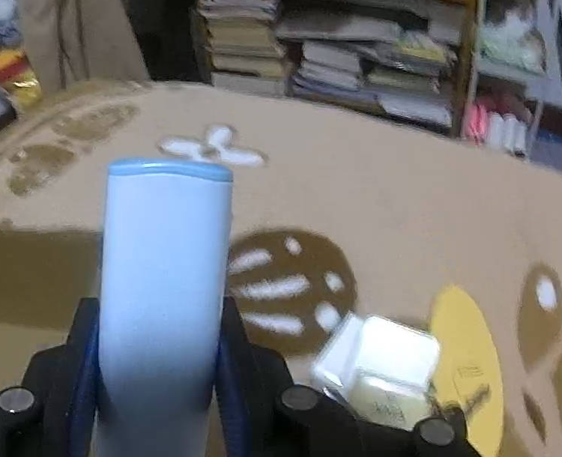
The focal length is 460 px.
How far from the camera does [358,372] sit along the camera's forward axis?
250mm

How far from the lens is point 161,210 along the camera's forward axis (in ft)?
0.30

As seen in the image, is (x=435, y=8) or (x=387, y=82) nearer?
(x=435, y=8)

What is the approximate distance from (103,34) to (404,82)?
30.39 inches

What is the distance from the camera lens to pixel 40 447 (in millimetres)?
64

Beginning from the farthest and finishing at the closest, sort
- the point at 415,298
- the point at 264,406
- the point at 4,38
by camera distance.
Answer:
the point at 4,38
the point at 415,298
the point at 264,406

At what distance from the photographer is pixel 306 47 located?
1.08 meters

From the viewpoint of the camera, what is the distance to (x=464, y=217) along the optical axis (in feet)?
1.28

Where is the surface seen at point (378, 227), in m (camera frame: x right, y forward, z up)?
(0.083, 0.383, 0.000)

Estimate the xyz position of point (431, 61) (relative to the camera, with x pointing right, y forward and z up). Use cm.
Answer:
(37.6, 101.3, 37.7)

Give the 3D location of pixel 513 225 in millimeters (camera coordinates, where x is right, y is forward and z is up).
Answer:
(215, 384, -2)

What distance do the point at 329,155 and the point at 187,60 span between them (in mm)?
889

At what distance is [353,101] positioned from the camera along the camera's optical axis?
44.93 inches

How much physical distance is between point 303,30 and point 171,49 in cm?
38.6

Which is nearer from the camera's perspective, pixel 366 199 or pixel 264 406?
pixel 264 406

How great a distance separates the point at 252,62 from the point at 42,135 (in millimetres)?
718

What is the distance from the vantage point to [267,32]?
1054 mm

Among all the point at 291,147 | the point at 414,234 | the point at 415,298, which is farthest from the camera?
the point at 291,147

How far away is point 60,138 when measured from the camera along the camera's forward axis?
499 mm

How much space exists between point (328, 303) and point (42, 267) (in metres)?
0.20

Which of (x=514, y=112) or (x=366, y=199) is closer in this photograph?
(x=366, y=199)

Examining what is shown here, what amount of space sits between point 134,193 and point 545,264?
369 millimetres

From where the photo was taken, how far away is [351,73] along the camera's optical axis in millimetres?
1098
